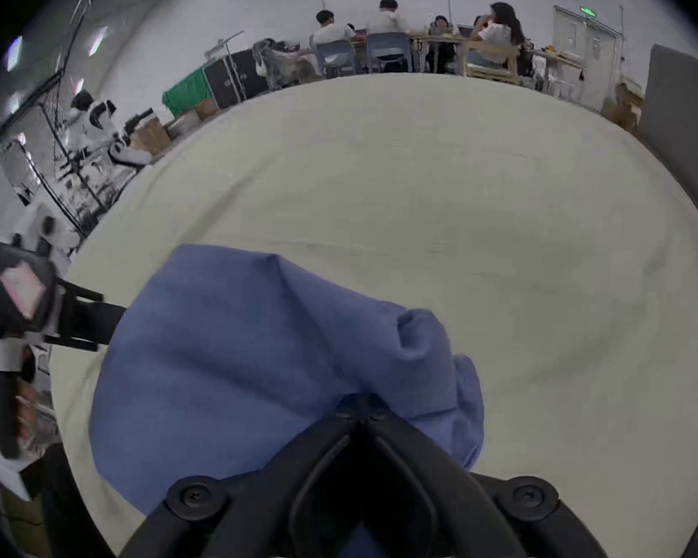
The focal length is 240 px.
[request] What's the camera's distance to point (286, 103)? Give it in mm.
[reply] 679 millimetres.
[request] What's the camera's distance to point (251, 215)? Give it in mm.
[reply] 263 millimetres.
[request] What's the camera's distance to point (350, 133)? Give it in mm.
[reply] 360 millimetres.
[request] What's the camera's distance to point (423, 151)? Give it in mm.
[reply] 283 millimetres.
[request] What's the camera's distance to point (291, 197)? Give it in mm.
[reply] 266 millimetres.
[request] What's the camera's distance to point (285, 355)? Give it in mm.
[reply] 135 millimetres.
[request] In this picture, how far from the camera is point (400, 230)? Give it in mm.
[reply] 200 millimetres.
